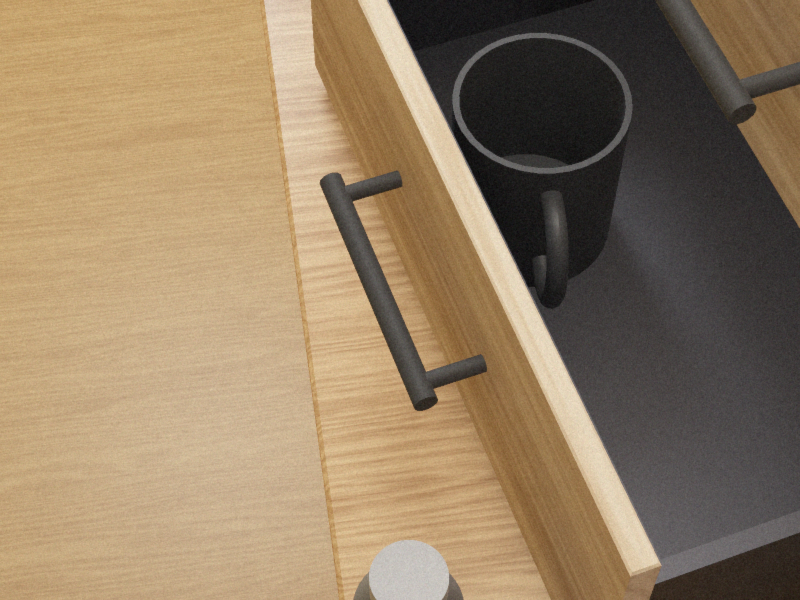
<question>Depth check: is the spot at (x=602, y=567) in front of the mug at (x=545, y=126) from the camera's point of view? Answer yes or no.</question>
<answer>Yes</answer>
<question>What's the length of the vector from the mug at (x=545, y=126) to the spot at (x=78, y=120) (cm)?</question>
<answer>122.9cm</answer>
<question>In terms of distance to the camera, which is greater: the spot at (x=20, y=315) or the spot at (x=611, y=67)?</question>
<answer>The spot at (x=20, y=315)</answer>
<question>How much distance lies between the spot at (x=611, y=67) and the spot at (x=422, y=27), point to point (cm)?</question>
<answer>14.6cm</answer>
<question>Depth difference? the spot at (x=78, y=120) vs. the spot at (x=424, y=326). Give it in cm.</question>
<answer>114.7cm</answer>
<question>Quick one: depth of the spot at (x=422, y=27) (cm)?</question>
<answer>83.7cm</answer>
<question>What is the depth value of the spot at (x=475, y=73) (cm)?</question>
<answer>73.4cm</answer>
